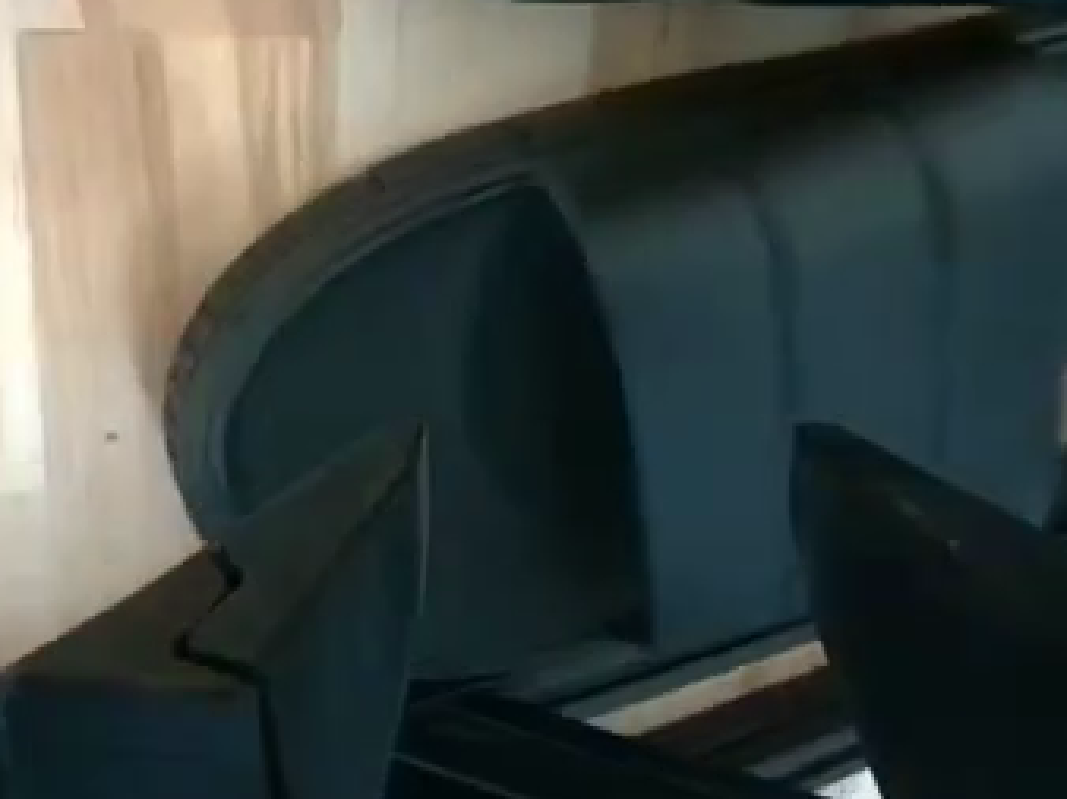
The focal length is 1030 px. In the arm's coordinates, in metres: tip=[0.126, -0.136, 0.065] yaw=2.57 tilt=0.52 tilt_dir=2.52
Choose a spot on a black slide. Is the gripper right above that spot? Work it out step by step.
Black slide: at (696, 260)
Going straight down, the gripper lands at: (432, 320)
Gap right in the picture ~ 0.027 m
Gap up in the picture ~ 0.011 m
Picture right, in the arm's axes = (cos(yaw), sin(yaw)) = (cos(2.57), sin(2.57)) = (-0.841, 0.541)
Picture up, in the arm's axes = (-sin(yaw), cos(yaw)) = (-0.541, -0.841)
Move = gap right * picture right + gap up * picture up = 0.027 * (-0.841, 0.541) + 0.011 * (-0.541, -0.841) = (-0.029, 0.005) m
New position = tip + move = (0.126, -0.136) + (-0.029, 0.005) = (0.097, -0.131) m
Distance to move = sqrt((-0.029)**2 + 0.005**2) = 0.029 m
Lined up (within 0.02 m)? 0.029 >= 0.02, so no
